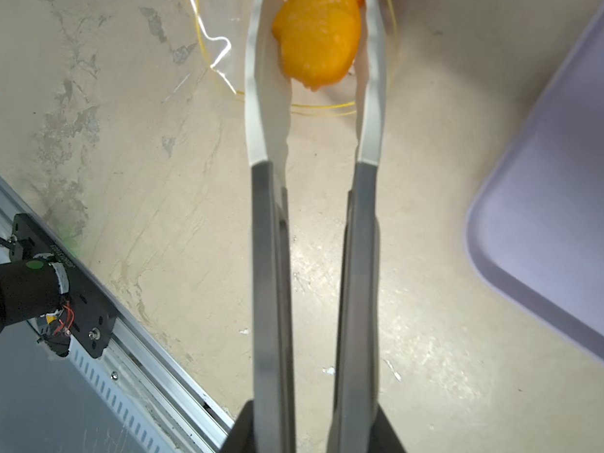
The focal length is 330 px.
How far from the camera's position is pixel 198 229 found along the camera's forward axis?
0.30 meters

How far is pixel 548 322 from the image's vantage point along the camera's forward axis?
17.6cm

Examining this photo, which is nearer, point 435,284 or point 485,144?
point 485,144

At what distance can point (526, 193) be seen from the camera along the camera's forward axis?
0.582 feet

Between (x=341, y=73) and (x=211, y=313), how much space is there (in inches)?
9.15

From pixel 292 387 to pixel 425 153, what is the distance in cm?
16.5

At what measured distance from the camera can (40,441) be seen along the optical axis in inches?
19.39

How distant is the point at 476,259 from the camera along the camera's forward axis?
0.625 feet

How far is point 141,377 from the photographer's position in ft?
1.19

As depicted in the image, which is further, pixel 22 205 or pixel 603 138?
pixel 22 205

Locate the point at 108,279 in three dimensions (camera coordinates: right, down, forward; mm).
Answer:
(-214, 55, 370)

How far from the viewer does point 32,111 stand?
399 millimetres

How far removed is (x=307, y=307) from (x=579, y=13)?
22.5 cm

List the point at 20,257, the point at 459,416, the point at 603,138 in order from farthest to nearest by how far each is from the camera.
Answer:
1. the point at 20,257
2. the point at 459,416
3. the point at 603,138

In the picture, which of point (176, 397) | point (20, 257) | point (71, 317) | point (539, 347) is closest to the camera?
point (539, 347)

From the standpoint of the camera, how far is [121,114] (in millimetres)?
328

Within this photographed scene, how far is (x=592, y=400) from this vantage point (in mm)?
173

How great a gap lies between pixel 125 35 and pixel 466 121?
30.4 cm

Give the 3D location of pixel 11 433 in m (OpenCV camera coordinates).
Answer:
(-0.467, 0.313, 0.536)

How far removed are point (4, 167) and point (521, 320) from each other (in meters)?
0.59

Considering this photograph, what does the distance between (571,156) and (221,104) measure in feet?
0.77

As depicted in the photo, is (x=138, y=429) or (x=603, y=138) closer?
(x=603, y=138)

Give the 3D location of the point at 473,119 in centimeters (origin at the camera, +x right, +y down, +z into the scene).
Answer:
(9.8, -5.7, 18.6)
